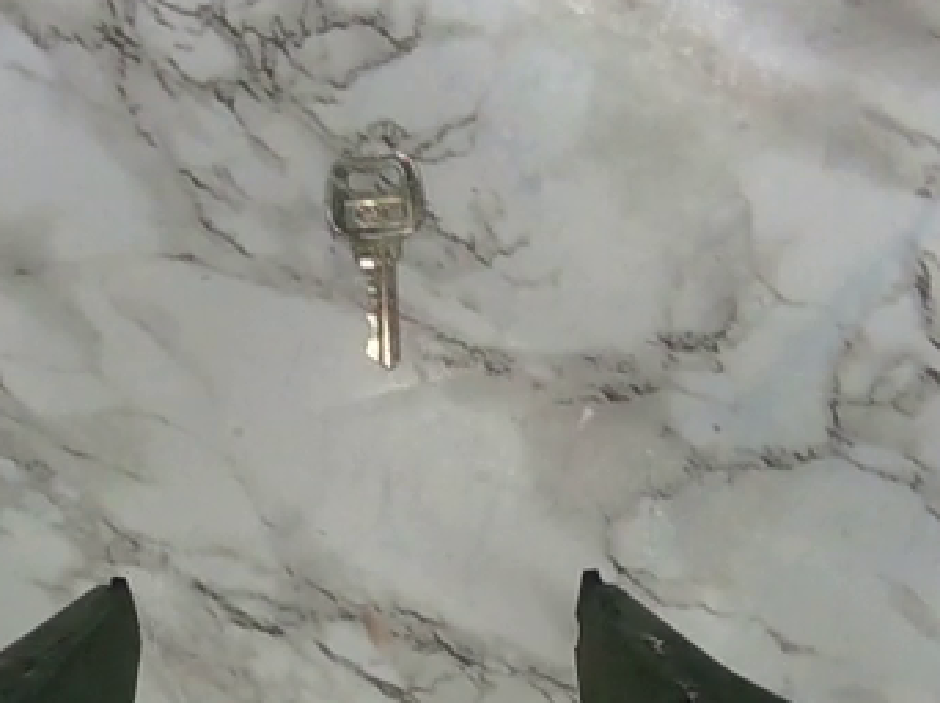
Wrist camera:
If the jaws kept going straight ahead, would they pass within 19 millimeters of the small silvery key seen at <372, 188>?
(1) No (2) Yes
(1) No
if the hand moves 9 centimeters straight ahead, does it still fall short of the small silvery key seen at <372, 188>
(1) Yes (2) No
(1) Yes
